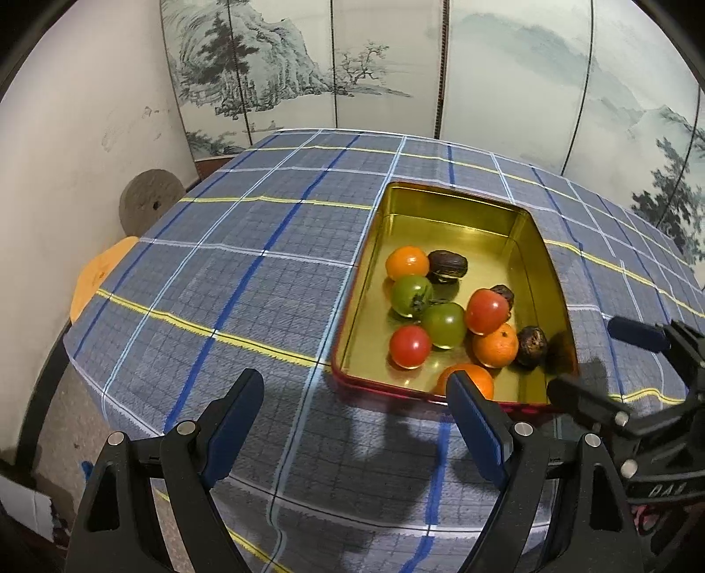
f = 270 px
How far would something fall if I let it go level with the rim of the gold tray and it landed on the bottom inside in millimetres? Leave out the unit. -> 46
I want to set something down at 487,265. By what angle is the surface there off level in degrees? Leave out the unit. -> 1
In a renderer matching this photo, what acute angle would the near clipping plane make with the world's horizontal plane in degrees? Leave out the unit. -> 41
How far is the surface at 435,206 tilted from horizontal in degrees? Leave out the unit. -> 89
